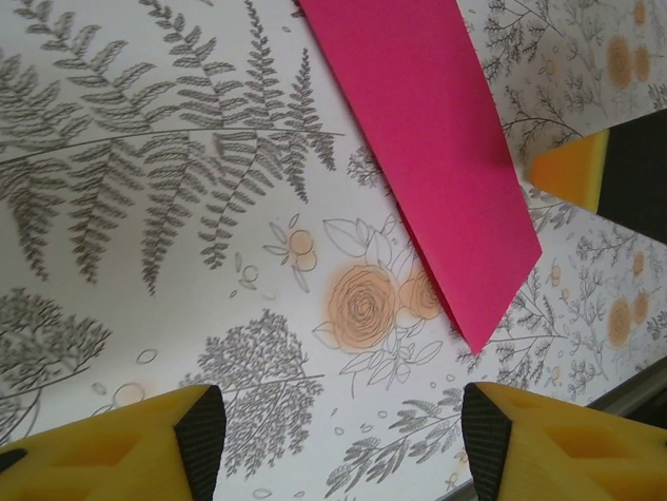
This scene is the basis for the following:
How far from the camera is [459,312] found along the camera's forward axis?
20.9 centimetres

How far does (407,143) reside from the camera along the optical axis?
192mm

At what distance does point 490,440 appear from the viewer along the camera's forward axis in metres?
0.078

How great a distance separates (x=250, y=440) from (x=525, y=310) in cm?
18.4

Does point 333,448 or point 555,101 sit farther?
point 555,101

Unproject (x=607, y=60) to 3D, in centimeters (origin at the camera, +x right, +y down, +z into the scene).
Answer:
(20.3, -14.0, 30.0)

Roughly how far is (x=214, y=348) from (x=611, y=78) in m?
0.339

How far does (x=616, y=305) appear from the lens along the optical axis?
1.065ft

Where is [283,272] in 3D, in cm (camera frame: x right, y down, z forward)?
(-2.0, 0.9, 16.5)

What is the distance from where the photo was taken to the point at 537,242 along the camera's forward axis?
0.258 metres

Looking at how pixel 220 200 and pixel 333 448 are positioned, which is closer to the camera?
pixel 220 200

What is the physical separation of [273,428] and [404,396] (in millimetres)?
70

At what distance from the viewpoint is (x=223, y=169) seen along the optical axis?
0.150 m

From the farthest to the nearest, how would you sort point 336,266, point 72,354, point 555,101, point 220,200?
point 555,101, point 336,266, point 220,200, point 72,354

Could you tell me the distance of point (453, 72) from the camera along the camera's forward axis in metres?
0.208

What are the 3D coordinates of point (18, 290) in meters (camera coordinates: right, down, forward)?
(-0.092, 0.012, 0.119)

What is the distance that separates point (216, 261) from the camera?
150mm

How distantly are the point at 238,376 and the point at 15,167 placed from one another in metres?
0.098

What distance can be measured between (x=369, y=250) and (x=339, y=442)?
0.285 ft

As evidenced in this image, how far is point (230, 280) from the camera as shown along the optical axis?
153 mm

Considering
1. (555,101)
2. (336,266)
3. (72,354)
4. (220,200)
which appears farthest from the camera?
(555,101)

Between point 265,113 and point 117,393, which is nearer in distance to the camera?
point 117,393

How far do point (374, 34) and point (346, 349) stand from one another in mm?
140
